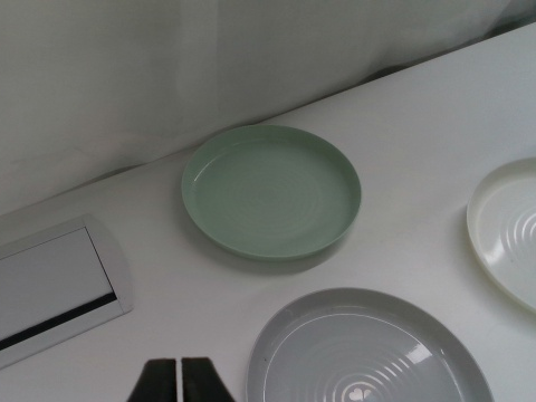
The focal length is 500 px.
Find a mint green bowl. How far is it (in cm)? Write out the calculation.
Pixel: (270, 185)
Edges: (182, 192), (360, 192)
Apparent size = 360 − 182 = 178 px
Real size ≈ 18.5 cm
Depth = focal length × real size ÷ apparent size = 500 × 18.5 ÷ 178 = 52.0 cm
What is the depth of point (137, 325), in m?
0.46
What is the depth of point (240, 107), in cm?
58.1
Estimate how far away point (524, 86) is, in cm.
61.0
